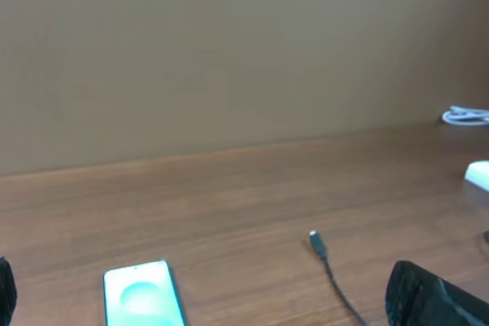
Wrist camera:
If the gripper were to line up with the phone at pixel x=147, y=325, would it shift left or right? Left
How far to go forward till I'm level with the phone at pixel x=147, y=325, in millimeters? 165 millimeters
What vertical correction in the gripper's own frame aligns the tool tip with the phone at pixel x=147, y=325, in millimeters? Down: 225 millimeters
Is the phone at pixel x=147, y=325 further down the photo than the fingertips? Yes
